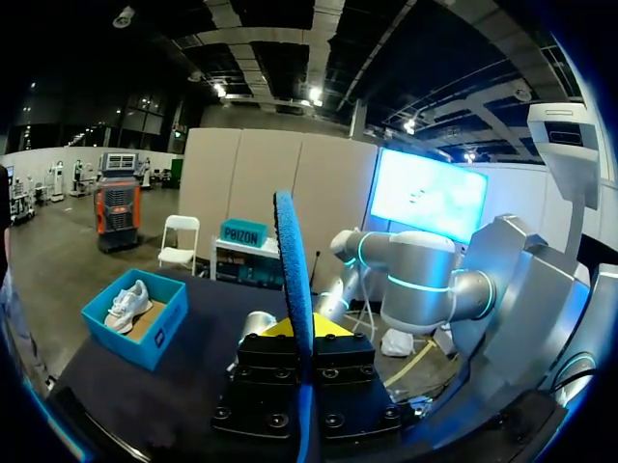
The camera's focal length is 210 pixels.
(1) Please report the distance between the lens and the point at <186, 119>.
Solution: 5483 millimeters
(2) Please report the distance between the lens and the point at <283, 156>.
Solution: 2119 millimeters
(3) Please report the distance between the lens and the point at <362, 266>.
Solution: 679 millimeters
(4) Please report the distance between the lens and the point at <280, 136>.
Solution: 2073 millimeters
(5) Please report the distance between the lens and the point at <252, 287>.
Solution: 1057 millimeters
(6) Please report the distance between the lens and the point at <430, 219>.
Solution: 1593 millimeters
